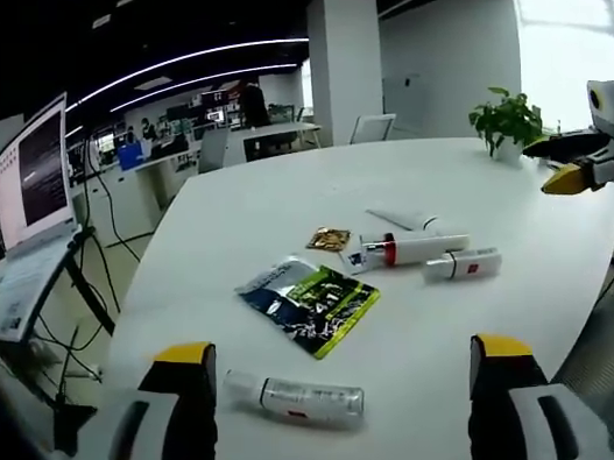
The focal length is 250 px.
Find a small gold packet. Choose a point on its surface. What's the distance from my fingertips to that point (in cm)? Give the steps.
Where the fingertips would meet: at (337, 323), depth ≈ 12.4 cm
Small gold packet: at (327, 240), depth ≈ 42.0 cm
Ahead = object depth - fingertip depth = 42.0 - 12.4 = 29.6 cm
Right of the fingertips ≈ -2.2 cm
Down from the fingertips ≈ -3.0 cm
Distance = sqrt(ahead^2 + right^2 + down^2) = sqrt(29.6^2 + (-2.2)^2 + (-3.0)^2) = 29.8 cm
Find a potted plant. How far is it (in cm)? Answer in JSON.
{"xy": [508, 125], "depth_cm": 77.6}
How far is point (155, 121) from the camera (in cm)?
415.2
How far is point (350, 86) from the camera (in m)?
2.621
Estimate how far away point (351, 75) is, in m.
2.550
